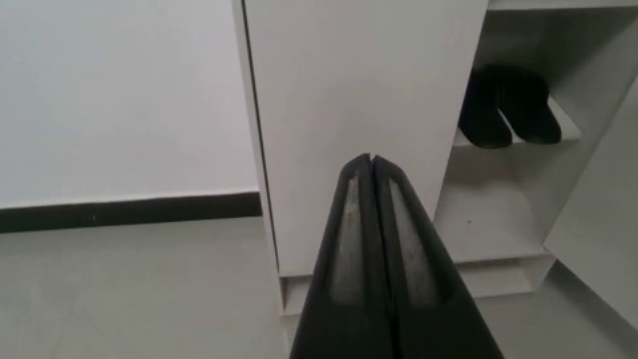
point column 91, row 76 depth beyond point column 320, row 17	0.311 metres
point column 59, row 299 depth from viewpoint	0.821 metres
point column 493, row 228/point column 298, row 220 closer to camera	point column 298, row 220
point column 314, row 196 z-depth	0.564 metres
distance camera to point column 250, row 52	0.416 metres
